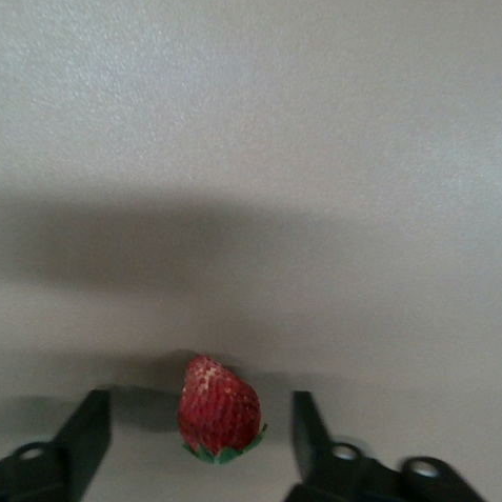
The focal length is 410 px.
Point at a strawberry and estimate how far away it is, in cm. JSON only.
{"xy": [219, 406], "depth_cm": 13.2}
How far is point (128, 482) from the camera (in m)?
0.163
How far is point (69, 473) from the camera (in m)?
0.116
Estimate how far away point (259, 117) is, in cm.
14.0
